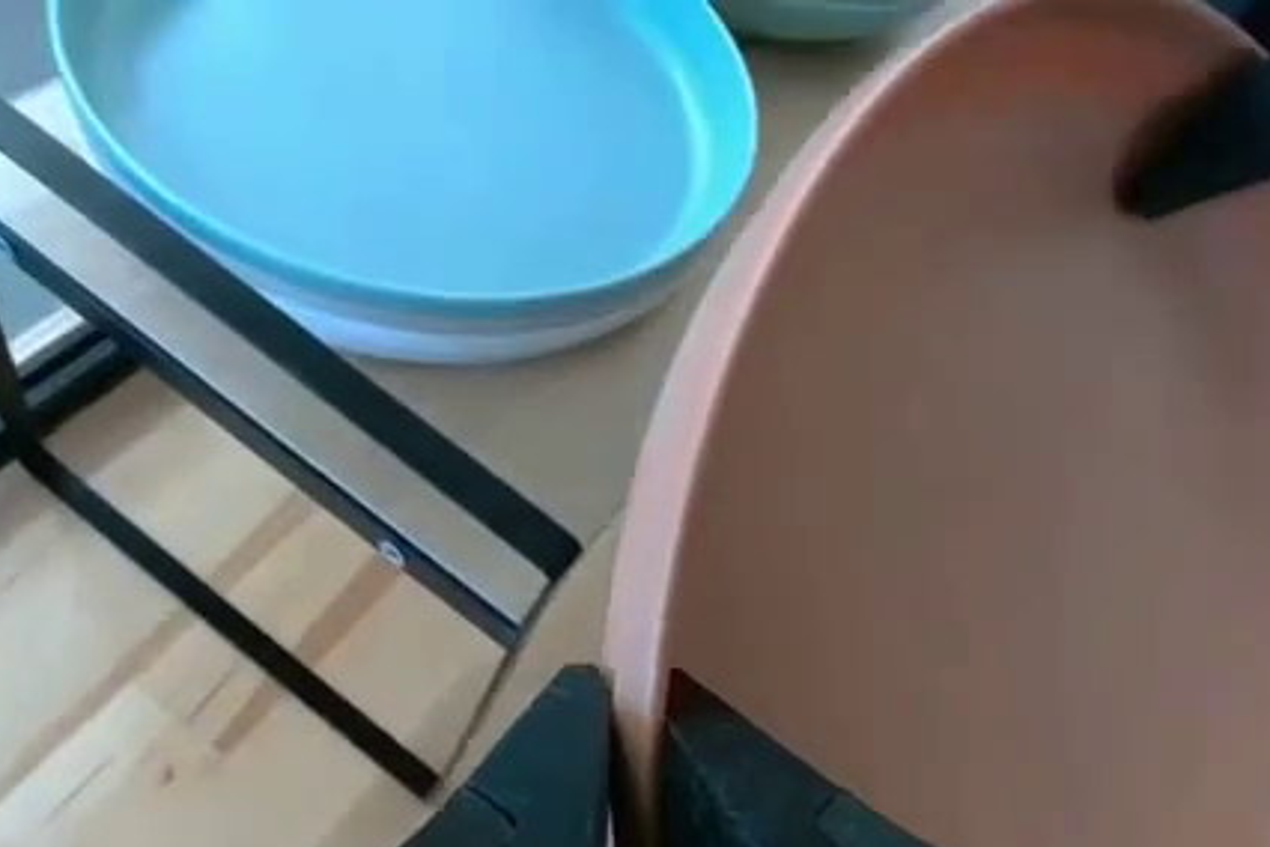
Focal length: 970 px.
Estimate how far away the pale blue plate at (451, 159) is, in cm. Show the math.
True size: about 16.7 cm
Edges: (102, 159), (752, 159)
Size in the image = 752 - 102 = 650 px
Distance = focal length * true size / size in the image = 970 * 16.7 / 650 = 24.9 cm
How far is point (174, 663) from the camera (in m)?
0.348
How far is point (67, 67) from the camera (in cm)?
22.4
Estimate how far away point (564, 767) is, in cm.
7.8
